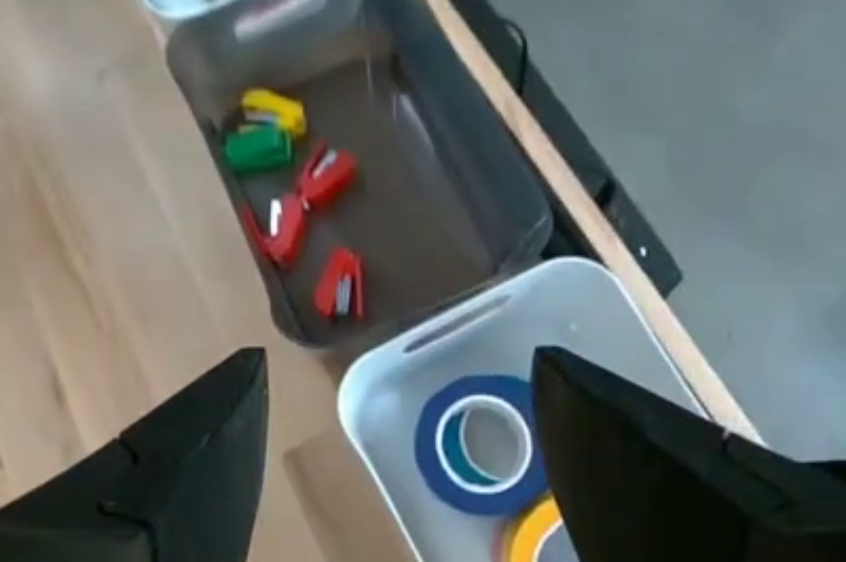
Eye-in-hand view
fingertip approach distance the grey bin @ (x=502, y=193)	25.9 cm
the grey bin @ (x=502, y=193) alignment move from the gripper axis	7.4 cm right; 4.1 cm down
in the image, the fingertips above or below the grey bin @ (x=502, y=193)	below
